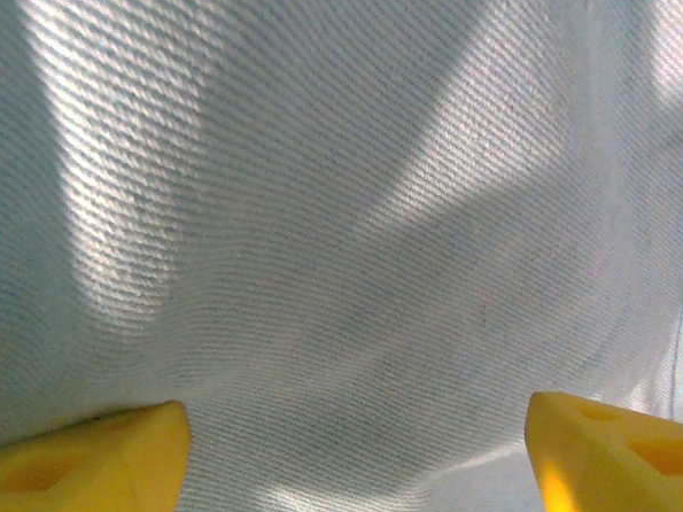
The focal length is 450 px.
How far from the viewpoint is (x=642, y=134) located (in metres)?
0.110

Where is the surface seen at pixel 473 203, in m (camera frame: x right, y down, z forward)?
(0.026, -0.010, 0.087)

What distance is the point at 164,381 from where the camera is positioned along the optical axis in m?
0.077

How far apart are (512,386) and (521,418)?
11 millimetres

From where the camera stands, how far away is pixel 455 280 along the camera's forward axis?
0.306 ft

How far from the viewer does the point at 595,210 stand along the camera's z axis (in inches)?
4.14

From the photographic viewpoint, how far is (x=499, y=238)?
94 mm

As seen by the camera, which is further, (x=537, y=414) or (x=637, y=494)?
(x=537, y=414)

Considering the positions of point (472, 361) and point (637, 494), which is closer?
point (637, 494)

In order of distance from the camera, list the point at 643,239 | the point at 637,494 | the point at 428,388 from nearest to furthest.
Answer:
the point at 637,494 < the point at 428,388 < the point at 643,239

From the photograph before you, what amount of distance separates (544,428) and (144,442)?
0.236 ft

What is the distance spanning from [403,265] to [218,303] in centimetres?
3.5

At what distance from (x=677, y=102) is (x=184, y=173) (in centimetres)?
11.8

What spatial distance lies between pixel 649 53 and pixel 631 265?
5.5 cm

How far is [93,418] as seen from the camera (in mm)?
77

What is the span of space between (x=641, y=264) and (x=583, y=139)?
53 millimetres

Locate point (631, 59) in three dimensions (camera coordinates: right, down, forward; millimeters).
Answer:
(64, -44, 98)

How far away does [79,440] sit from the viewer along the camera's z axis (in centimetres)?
7.2

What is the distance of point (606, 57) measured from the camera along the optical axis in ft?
0.304

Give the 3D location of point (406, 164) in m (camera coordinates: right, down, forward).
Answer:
(0.011, -0.016, 0.079)

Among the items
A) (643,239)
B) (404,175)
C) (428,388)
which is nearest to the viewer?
(404,175)

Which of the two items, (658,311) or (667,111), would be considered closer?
(667,111)

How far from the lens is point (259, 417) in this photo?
3.60 inches
